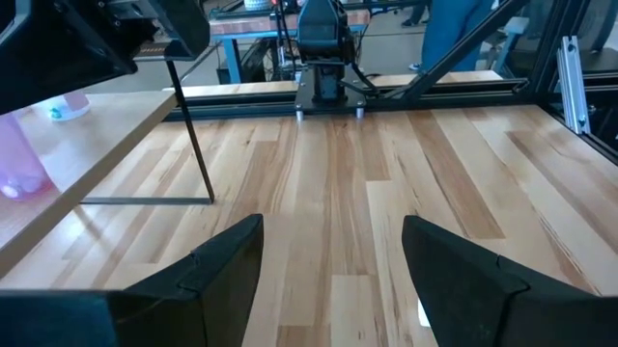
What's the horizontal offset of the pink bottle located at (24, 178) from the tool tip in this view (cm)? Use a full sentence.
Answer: Lining my fingers up with the pink bottle located at (24, 178) takes a sideways move of 17.1 cm left.
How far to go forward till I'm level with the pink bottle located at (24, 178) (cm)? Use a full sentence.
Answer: Only counting the approach direction, the pink bottle located at (24, 178) is forward of the fingertip plane by 6.5 cm.
